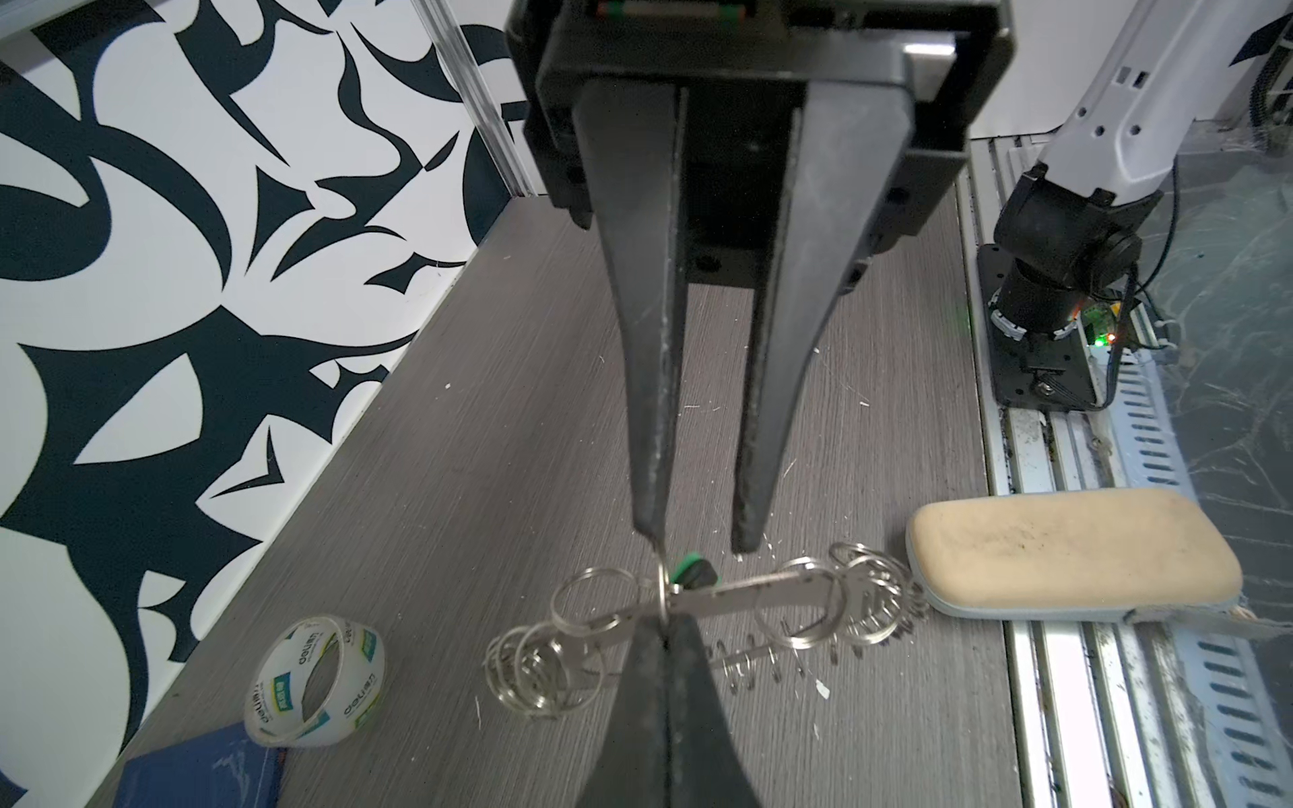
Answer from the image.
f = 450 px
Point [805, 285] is 13.2 inches above the table.
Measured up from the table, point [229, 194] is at 9.4 inches.
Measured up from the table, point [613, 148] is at 14.0 inches.
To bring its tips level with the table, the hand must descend 11.5 inches.
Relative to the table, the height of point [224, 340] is 5.9 inches.
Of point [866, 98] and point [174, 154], point [174, 154] is lower.
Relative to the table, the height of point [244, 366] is 4.8 inches.
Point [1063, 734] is 0.0 inches above the table.
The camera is 15.5 inches above the table.
